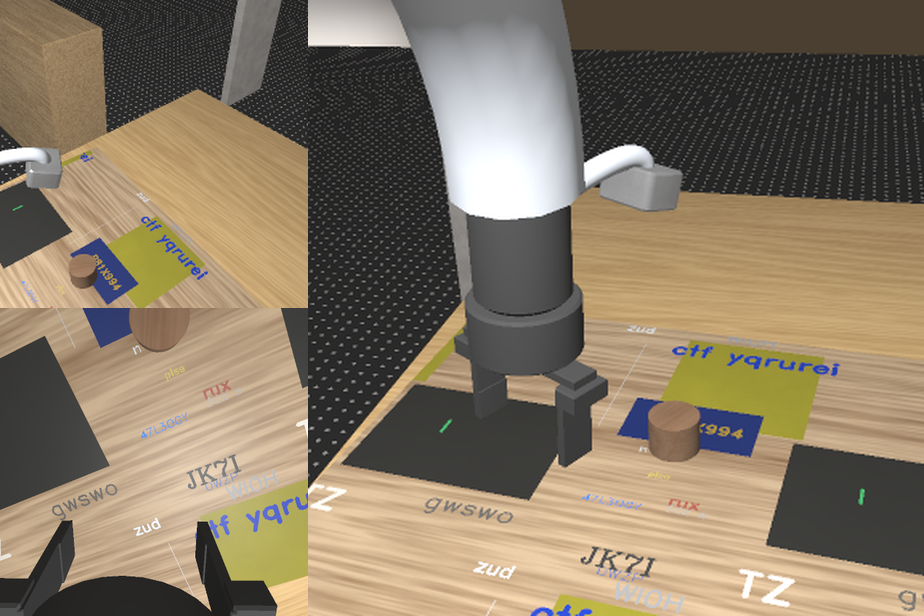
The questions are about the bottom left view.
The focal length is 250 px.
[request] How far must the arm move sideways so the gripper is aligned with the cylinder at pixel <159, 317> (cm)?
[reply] right 1.3 centimeters
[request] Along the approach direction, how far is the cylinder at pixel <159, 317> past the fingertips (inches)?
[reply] 1.7 inches
